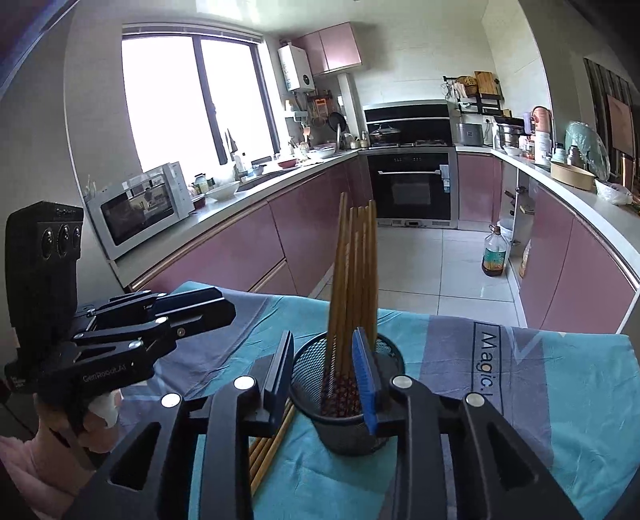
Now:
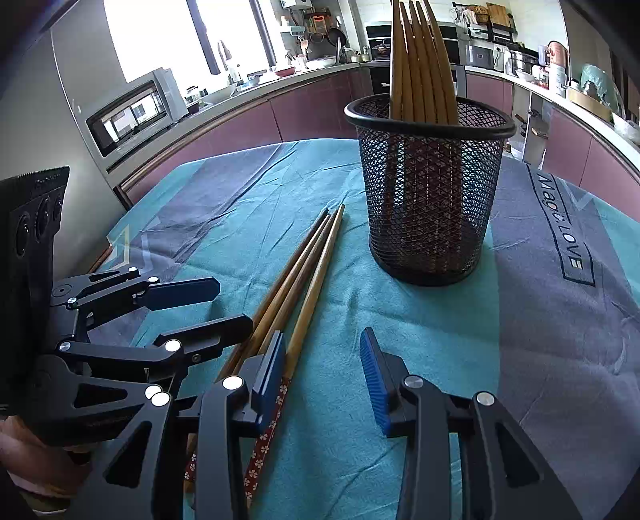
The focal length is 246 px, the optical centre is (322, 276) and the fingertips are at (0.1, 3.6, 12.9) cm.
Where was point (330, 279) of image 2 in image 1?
[287, 443]
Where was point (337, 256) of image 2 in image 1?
[293, 428]
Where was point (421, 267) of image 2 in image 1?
[341, 448]
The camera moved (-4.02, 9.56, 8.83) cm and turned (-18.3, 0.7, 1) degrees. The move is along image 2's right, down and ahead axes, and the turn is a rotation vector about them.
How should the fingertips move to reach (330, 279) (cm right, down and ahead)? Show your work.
In image 1: (287, 443)
Lens distortion: too large to triangulate
Estimated depth ~ 15.9 cm
Right of the camera = (x - centre x) * depth / focal length = (330 - 322) * 15.9 / 246 = 0.5 cm
Down from the camera = (y - centre y) * depth / focal length = (279 - 276) * 15.9 / 246 = 0.2 cm
Offset = (right, down, depth) - fingertips = (0.5, 0.2, 15.9) - (0.1, 3.6, 12.9) = (0.4, -3.4, 3.0) cm
Between the fingers? no
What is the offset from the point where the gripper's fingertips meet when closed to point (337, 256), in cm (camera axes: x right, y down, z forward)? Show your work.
In image 1: (293, 428)
Lens distortion: too large to triangulate
Estimated depth ~ 17.0 cm
Right of the camera = (x - centre x) * depth / focal length = (337 - 322) * 17.0 / 246 = 1.0 cm
Down from the camera = (y - centre y) * depth / focal length = (256 - 276) * 17.0 / 246 = -1.4 cm
Offset = (right, down, depth) - fingertips = (1.0, -1.4, 17.0) - (0.1, 3.6, 12.9) = (0.9, -5.0, 4.1) cm
Between the fingers? no
